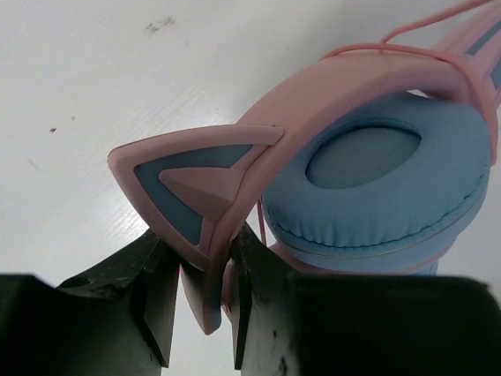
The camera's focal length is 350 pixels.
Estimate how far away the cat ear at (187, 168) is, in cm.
10.7
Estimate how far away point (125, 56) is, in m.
0.296
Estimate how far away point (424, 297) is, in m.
0.033
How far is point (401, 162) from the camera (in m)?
0.125
